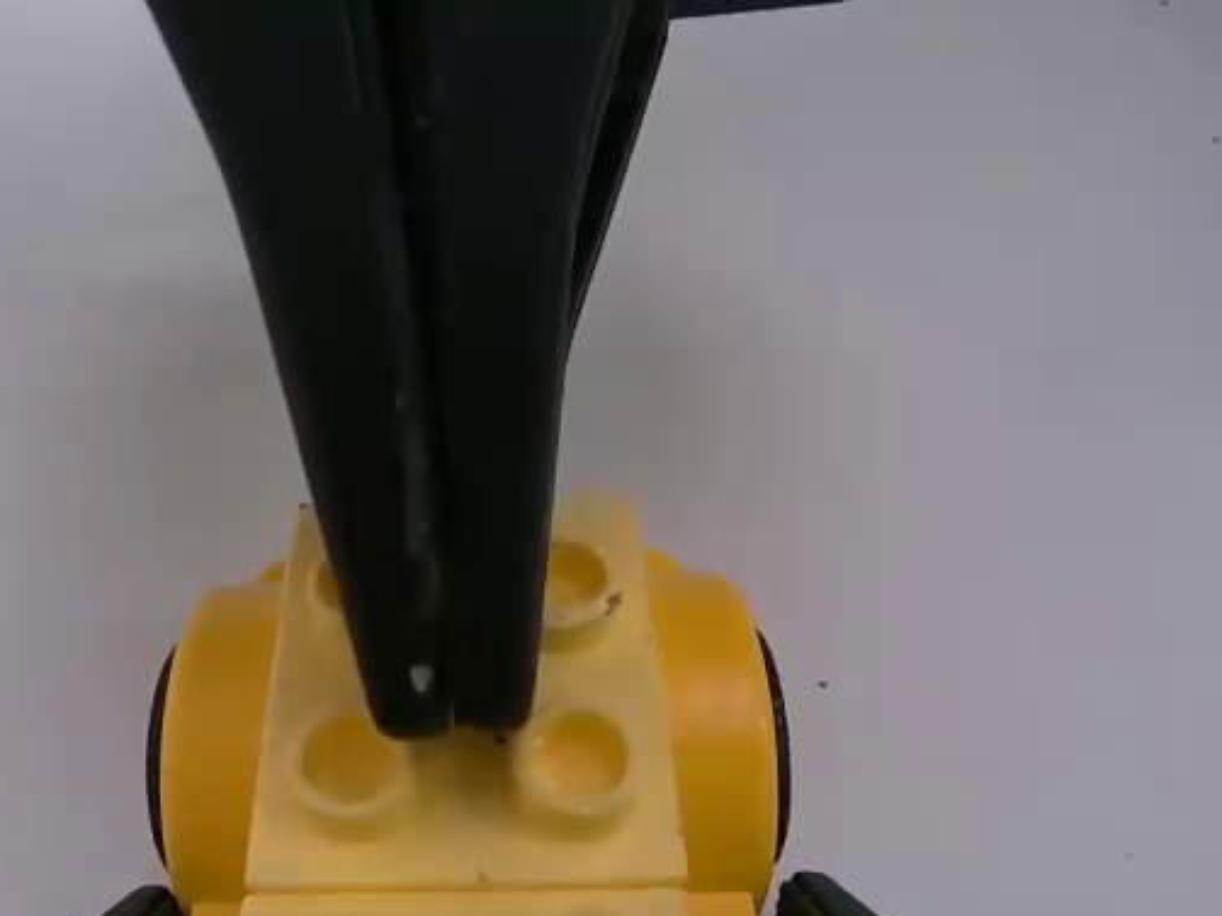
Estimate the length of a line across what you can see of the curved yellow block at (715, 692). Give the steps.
Actual span ~ 2.9 cm
Edges: (699, 572), (743, 890)
Apparent span = sqrt((743 - 699)**2 + (890 - 572)**2) = 321 px
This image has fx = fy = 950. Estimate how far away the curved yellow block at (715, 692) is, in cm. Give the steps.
Depth = focal length * actual span / apparent span = 950 * 2.9 / 321 = 8.6 cm
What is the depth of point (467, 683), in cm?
6.2
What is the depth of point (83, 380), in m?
0.16
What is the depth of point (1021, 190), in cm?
18.6
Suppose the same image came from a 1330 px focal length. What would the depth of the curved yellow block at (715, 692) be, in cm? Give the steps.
Depth = focal length * actual span / apparent span = 1330 * 2.9 / 321 = 12.0 cm
